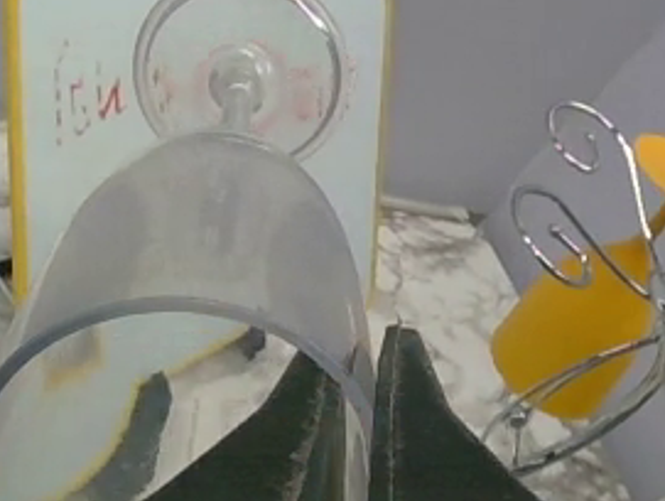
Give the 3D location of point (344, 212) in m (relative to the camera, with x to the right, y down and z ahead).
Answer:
(0.011, -0.030, 0.767)

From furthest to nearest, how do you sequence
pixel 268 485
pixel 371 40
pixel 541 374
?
1. pixel 371 40
2. pixel 541 374
3. pixel 268 485

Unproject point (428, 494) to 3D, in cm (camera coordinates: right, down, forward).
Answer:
(0.8, 2.1, 8.4)

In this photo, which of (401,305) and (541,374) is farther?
(401,305)

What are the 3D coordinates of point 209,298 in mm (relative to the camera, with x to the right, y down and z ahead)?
(-16, 6, 130)

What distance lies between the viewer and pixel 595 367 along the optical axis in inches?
21.96

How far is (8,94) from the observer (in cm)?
50.2

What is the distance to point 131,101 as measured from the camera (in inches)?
22.24

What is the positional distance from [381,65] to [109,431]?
639 millimetres

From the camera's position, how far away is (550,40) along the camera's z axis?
937 mm

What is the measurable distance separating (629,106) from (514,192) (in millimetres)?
160

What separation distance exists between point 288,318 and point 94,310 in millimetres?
26

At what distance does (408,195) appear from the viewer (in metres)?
1.060

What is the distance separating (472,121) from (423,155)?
0.208 ft

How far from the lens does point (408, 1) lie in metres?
0.831

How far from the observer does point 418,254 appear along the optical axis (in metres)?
0.987

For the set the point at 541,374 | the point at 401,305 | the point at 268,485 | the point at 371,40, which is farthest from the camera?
the point at 401,305

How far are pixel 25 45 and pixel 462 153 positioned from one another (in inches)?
24.21

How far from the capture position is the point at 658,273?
467 millimetres

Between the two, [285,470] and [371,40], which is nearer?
[285,470]

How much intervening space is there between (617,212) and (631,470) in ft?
0.869

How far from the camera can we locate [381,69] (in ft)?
2.522
